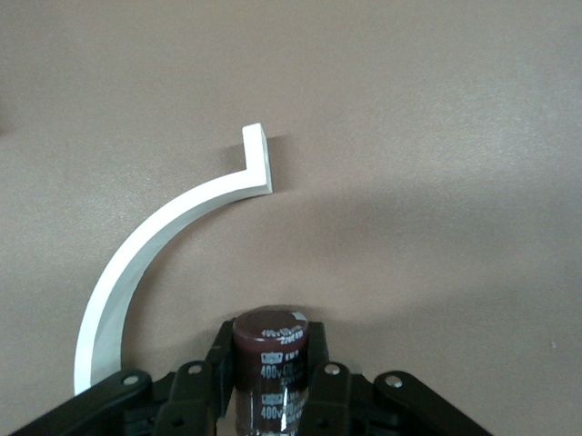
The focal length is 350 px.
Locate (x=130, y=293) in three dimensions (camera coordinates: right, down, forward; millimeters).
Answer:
(-73, 32, 156)

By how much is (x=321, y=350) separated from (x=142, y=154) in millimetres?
116

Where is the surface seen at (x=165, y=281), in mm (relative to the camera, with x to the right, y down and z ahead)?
(-58, 27, 160)

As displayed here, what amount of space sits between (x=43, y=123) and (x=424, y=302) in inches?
7.61

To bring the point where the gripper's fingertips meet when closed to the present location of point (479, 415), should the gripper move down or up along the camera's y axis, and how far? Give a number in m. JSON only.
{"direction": "down", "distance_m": 0.029}

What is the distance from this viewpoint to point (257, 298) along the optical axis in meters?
0.161

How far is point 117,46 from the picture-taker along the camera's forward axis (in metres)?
0.160

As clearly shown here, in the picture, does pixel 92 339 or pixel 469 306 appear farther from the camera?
pixel 469 306

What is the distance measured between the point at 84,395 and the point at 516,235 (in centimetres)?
18.2

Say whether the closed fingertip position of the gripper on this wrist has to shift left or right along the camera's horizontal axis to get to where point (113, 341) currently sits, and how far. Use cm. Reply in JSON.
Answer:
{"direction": "left", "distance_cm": 6.7}

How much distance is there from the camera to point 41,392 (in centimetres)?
16.0

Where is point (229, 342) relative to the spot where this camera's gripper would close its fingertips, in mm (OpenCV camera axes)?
(-15, -14, -23)

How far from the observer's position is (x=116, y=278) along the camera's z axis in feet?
0.444

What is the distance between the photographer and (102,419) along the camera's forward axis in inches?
3.74

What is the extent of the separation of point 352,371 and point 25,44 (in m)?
0.211

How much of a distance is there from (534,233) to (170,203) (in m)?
0.163

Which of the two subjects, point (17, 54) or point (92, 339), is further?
point (17, 54)

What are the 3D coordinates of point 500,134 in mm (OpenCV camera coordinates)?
(96, -41, 163)

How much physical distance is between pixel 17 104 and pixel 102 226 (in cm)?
6.8

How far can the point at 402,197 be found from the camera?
16.2 cm

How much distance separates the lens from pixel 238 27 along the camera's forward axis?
0.526 ft

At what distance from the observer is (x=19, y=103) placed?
15.9 centimetres

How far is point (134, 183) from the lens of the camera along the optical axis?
160 millimetres

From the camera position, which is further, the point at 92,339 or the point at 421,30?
the point at 421,30

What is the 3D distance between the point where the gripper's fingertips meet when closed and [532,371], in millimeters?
123
